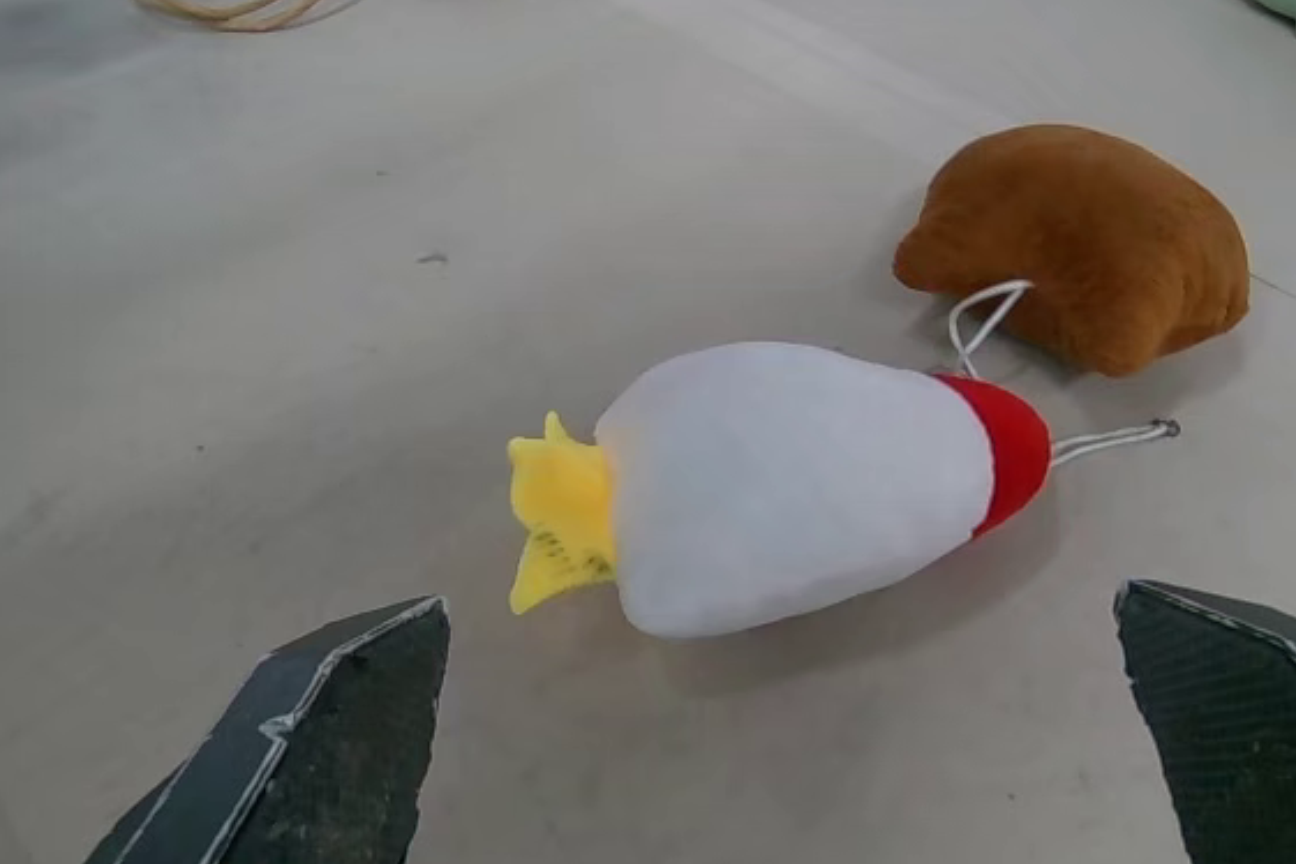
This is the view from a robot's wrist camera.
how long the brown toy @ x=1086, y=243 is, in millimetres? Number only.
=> 89
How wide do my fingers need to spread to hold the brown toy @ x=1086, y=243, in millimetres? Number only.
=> 57
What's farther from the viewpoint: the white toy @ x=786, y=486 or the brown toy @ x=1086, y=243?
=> brown toy
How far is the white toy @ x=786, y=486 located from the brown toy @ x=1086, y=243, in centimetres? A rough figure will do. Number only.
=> 12
